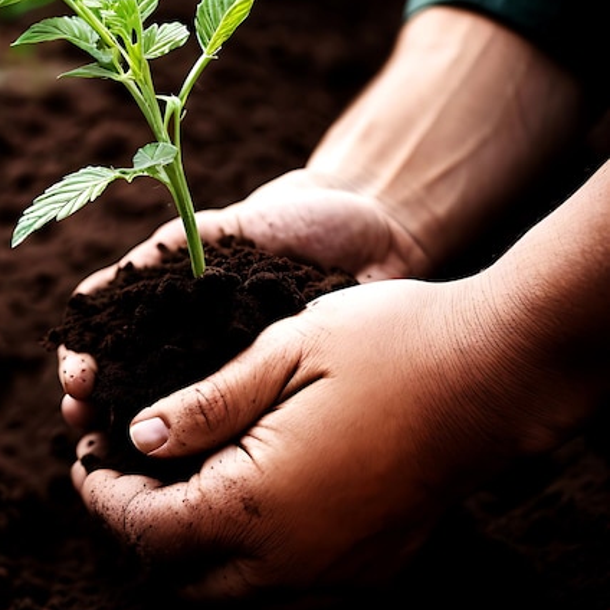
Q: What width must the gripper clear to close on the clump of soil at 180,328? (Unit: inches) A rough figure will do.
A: about 4 inches
